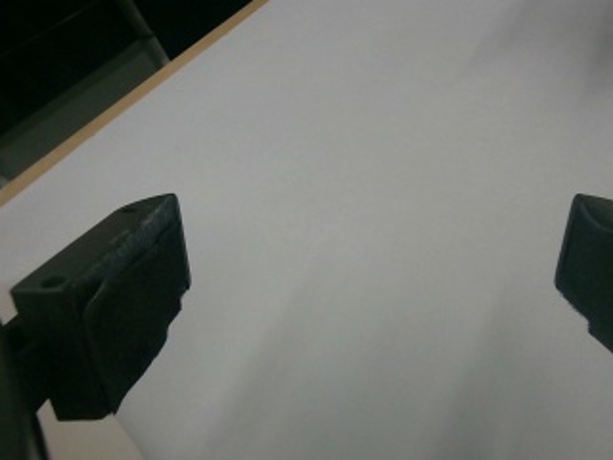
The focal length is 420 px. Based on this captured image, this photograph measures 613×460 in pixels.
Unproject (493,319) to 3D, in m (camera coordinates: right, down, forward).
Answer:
(0.071, 0.034, 0.151)

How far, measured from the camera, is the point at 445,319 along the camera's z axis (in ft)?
0.518

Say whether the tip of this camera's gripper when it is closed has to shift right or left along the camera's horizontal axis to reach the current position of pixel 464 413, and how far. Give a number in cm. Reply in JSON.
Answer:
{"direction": "right", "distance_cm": 3.2}

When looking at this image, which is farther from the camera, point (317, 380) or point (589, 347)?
point (317, 380)

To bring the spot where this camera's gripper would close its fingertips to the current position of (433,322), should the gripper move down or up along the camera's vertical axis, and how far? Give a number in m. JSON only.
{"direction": "down", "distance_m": 0.030}

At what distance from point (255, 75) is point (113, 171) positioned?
15.1 cm

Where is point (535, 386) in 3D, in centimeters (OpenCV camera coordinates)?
(7.6, 5.2, 13.0)

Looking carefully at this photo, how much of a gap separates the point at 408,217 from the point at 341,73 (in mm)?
181

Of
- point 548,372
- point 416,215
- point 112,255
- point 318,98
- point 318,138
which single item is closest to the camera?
point 112,255

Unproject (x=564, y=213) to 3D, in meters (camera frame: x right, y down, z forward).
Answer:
(0.113, -0.007, 0.172)

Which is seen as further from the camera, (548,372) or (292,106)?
(292,106)

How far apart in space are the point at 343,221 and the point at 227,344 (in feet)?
0.271

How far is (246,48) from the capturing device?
447 mm

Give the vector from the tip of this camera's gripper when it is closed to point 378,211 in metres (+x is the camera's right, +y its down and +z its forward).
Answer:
(0.017, -0.016, 0.100)

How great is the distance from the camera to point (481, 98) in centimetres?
24.9

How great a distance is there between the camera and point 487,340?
0.146 metres

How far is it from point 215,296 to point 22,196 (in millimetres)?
258

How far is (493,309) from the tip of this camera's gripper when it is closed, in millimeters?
71

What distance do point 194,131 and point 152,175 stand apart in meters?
0.055

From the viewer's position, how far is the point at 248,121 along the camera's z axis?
0.329m

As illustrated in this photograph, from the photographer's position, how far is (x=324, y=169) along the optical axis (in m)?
0.252

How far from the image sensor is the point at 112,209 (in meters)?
0.303

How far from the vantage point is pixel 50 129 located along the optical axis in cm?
156.1

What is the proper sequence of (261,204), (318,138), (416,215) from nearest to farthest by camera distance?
1. (416,215)
2. (261,204)
3. (318,138)

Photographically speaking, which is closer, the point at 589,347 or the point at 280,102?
the point at 589,347

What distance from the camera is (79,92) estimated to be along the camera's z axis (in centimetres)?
160.3

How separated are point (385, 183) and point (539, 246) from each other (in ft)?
0.284
